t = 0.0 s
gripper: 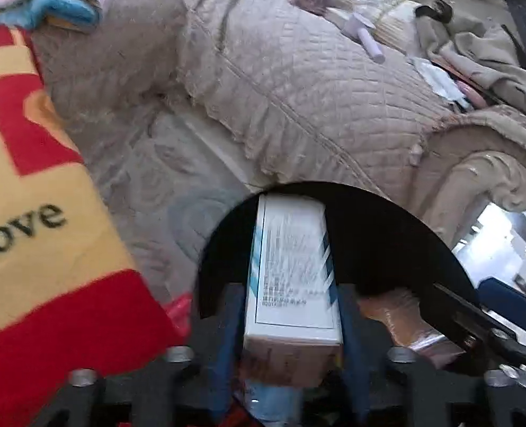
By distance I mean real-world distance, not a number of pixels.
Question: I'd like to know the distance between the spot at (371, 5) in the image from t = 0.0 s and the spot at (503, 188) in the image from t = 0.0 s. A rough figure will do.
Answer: 767 mm

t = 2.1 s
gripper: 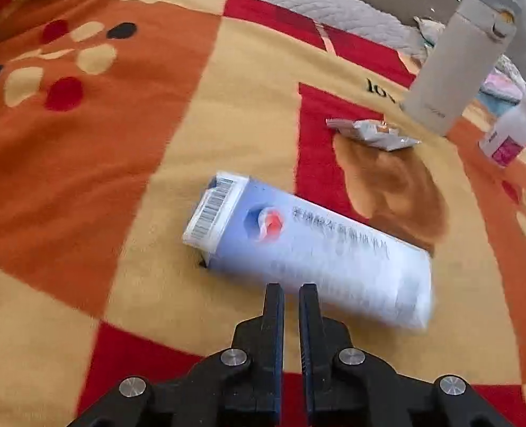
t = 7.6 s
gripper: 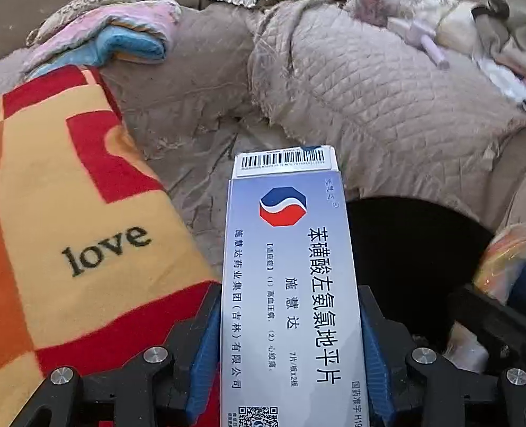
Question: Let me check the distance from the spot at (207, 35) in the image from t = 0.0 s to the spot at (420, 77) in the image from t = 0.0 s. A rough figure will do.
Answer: 630 mm

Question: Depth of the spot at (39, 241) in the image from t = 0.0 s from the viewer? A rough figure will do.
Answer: 137 mm

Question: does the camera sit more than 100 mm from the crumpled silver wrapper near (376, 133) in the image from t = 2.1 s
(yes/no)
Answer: yes

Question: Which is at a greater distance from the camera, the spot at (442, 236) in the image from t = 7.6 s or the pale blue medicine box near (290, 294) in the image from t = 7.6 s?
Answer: the spot at (442, 236) in the image from t = 7.6 s

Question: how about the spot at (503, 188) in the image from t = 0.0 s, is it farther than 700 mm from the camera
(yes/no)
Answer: no

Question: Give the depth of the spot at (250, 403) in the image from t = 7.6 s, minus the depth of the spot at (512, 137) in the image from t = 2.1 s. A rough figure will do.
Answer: -206 mm

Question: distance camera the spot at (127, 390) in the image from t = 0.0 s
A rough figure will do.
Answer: 68 mm

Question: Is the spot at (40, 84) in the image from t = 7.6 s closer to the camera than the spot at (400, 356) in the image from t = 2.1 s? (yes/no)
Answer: no

